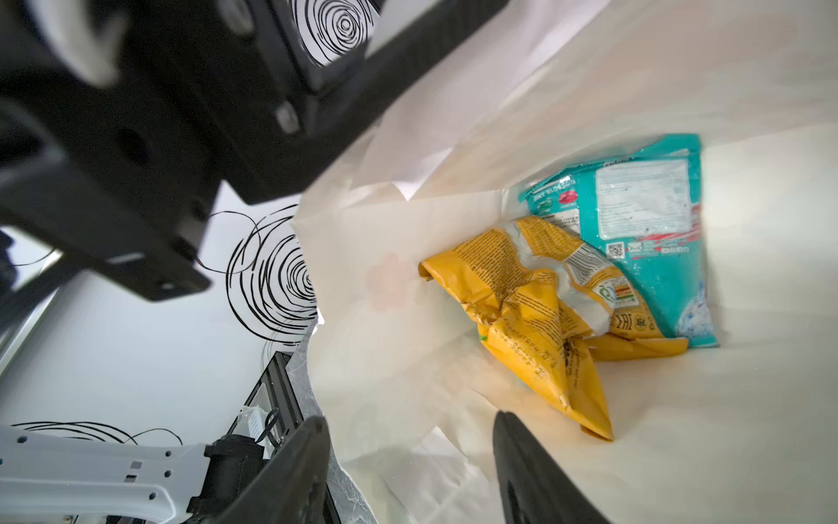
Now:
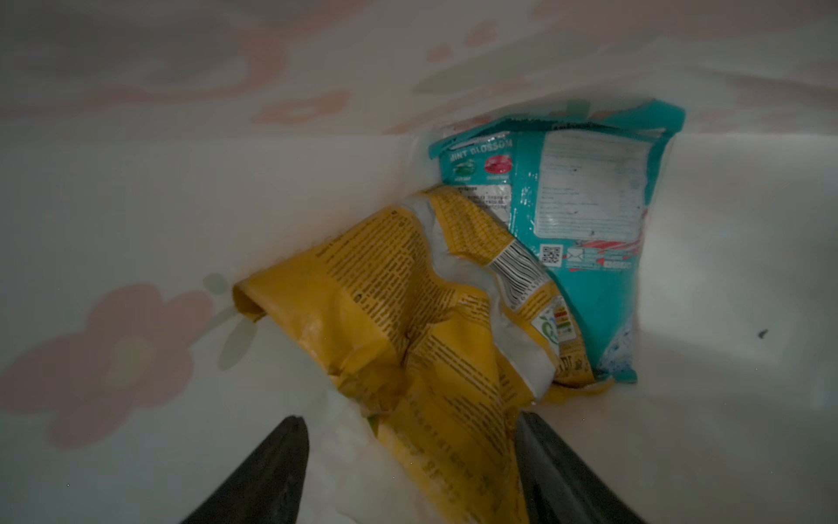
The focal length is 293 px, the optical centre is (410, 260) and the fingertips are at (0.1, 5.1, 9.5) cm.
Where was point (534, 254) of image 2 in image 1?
[602, 251]
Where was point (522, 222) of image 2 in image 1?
[590, 231]
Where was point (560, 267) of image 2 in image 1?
[624, 257]
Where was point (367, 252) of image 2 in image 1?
[477, 248]
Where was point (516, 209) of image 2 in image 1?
[584, 223]
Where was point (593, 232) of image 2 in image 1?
[647, 229]
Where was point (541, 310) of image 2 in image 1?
[601, 282]
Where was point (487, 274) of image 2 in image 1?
[559, 263]
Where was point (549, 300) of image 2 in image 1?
[609, 276]
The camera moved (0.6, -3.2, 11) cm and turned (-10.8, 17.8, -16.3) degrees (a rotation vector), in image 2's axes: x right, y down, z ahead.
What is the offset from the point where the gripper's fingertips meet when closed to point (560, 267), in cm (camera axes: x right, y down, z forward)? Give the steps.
In image 1: (624, 257)
Lens distortion: small
Without the rotation = (624, 257) rotated by (10.8, -17.8, 16.3) degrees = (509, 246)
Disparity in x = 509 − 560 = -51 px
Pixels from centre = 509 − 410 = 99 px
Depth = (focal length × move right − pixels from centre × move ahead) ÷ disparity = (293 × 0.6 − 99 × 11) ÷ (-51) = (175.8 − 1089) ÷ (-51) = -913.2 ÷ (-51) = 17.9 cm
Right of the camera = (x − centre x) × depth ÷ focal length = (560 − 410) × 17.9 ÷ 293 = 9.2 cm
Down from the camera = (y − centre y) × depth ÷ focal length = (267 − 260) × 17.9 ÷ 293 = 0.4 cm
From the fingertips = (right, down, depth) − fingertips = (9.2, 0.4, 17.9) − (0.1, 5.1, 9.5) = (9.1, -4.7, 8.4) cm
Would closing now pinch that exact spot? no
